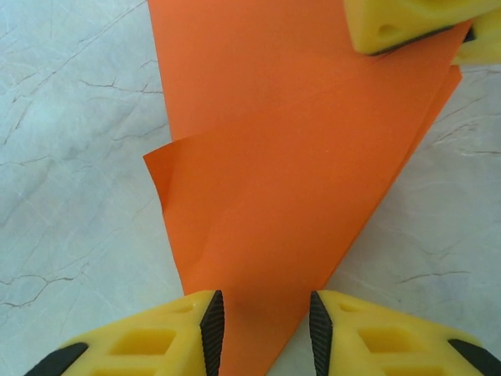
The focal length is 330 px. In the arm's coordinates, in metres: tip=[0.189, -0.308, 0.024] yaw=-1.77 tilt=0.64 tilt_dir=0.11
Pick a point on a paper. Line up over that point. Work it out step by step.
Paper: pixel (312, 124)
Where the gripper would land: (272, 301)
Gap right in the picture ≈ 0.014 m
Gap up in the picture ≈ 0.053 m
Picture right, in the arm's axes = (cos(yaw), sin(yaw)) = (cos(-1.77), sin(-1.77)) = (-0.198, -0.980)
Picture up, in the arm's axes = (-sin(yaw), cos(yaw)) = (0.980, -0.198)
Move = gap right · picture right + gap up · picture up = 0.014 · (-0.198, -0.980) + 0.053 · (0.980, -0.198) = (0.049, -0.024) m
Target = tip + move = (0.189, -0.308) + (0.049, -0.024) = (0.238, -0.332) m
Distance to move = √(0.049² + (-0.024)²) = 0.055 m
Lined up before moving (within 0.02 m)? 0.055 ≥ 0.02, so no
